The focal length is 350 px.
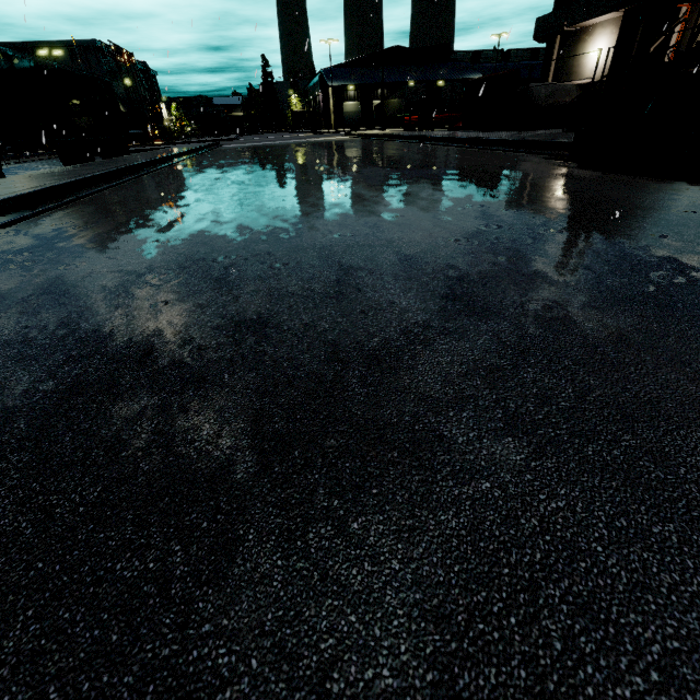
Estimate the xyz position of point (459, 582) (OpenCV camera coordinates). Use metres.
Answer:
(0.27, 0.57, 0.85)

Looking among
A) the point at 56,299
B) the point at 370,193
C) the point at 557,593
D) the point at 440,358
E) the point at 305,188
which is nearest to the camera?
the point at 557,593

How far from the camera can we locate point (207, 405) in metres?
1.46

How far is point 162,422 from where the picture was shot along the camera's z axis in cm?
139

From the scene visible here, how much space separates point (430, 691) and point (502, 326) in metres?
1.56

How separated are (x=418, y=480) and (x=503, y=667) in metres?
0.46

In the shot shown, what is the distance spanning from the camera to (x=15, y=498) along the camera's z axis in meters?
1.13

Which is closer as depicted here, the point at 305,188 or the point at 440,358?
the point at 440,358

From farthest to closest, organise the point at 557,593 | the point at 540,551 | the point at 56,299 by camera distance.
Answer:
the point at 56,299, the point at 540,551, the point at 557,593

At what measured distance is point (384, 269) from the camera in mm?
2682

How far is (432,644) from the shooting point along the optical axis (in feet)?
2.48

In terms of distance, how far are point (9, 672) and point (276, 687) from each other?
1.93 feet

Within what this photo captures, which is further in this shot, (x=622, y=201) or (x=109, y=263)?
(x=622, y=201)

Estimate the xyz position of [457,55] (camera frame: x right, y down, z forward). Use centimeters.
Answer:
(1963, -5372, 6378)

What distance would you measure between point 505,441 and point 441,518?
0.39 m

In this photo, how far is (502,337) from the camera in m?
1.77

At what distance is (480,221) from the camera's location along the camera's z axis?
372 cm

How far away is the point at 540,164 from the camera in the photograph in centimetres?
734

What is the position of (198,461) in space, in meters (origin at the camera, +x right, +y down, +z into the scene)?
(-0.53, 0.39, 1.22)

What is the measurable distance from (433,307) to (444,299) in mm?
145

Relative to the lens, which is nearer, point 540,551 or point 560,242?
point 540,551

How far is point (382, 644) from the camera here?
0.76 meters

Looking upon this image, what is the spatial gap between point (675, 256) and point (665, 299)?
88cm
